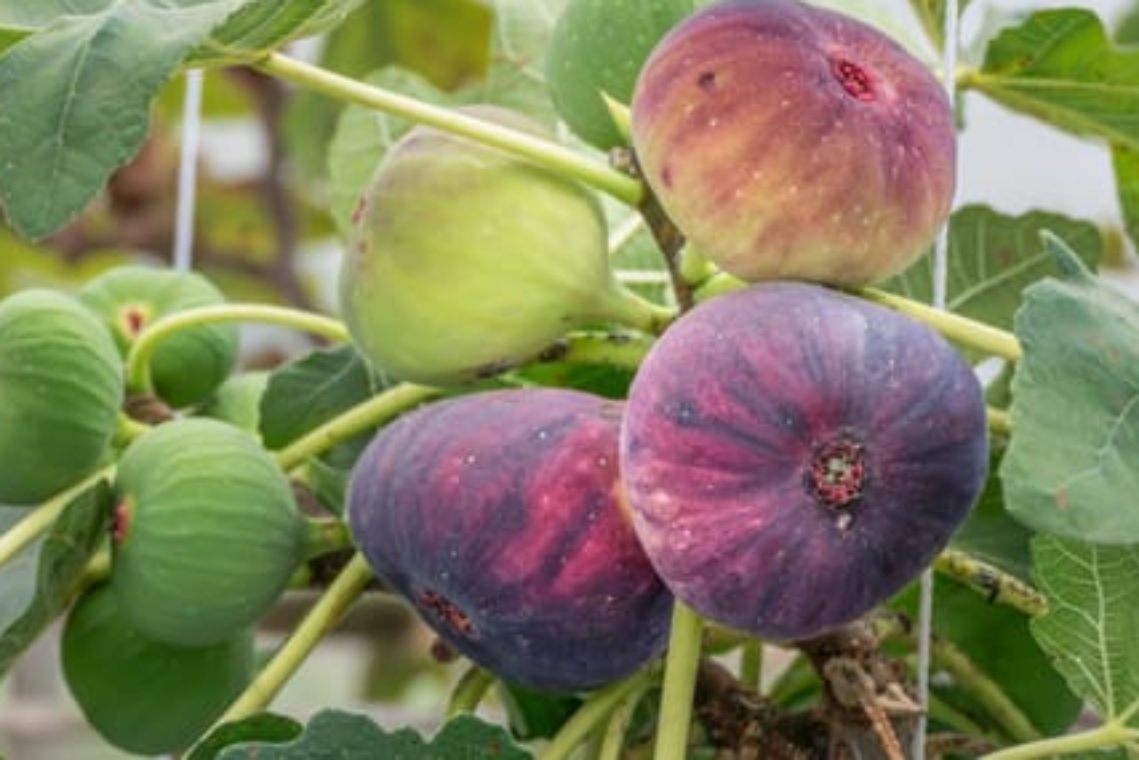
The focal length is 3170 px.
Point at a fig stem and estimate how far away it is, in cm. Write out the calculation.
Location: (457, 126)
Opposite edges: (260, 60), (641, 188)
Size in pixels = √((641 − 260)² + (188 − 60)²) = 402 px
Actual size ≈ 6.4 cm
Depth = focal length × actual size / size in pixels = 3170 × 6.4 / 402 = 50.5 cm
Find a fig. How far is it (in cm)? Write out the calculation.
Location: (798, 457)
Opposite edges: (636, 521), (977, 385)
Size in pixels = √((977 − 636)² + (521 − 385)²) = 367 px
Actual size ≈ 5.3 cm
Depth = focal length × actual size / size in pixels = 3170 × 5.3 / 367 = 45.8 cm
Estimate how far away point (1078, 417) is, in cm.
44.4
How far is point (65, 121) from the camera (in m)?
0.48
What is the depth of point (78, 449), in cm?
58.0
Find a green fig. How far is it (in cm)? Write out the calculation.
Location: (473, 262)
Opposite edges: (342, 262), (609, 265)
Size in pixels = √((609 − 342)² + (265 − 262)²) = 267 px
Actual size ≈ 4.3 cm
Depth = focal length × actual size / size in pixels = 3170 × 4.3 / 267 = 51.1 cm
